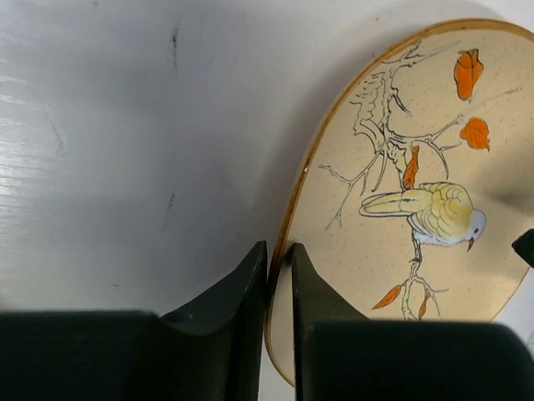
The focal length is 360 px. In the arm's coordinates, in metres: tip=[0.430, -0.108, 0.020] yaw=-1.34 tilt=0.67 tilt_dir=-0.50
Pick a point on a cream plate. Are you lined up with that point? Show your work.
Cream plate: at (438, 157)
Going straight down, the gripper lands at: (267, 236)
Offset right in the picture ≈ 0.085 m
Offset up in the picture ≈ 0.029 m
Picture right, in the arm's axes = (cos(yaw), sin(yaw)) = (cos(-1.34), sin(-1.34)) = (0.229, -0.973)
Picture up, in the arm's axes = (-sin(yaw), cos(yaw)) = (0.973, 0.229)
Move = offset right × picture right + offset up × picture up = 0.085 × (0.229, -0.973) + 0.029 × (0.973, 0.229) = (0.048, -0.076) m
New position = tip + move = (0.430, -0.108) + (0.048, -0.076) = (0.478, -0.184) m
Length of the move = √(0.048² + (-0.076)²) = 0.090 m
Lined up (within 0.02 m)? 0.090 ≥ 0.02, so no
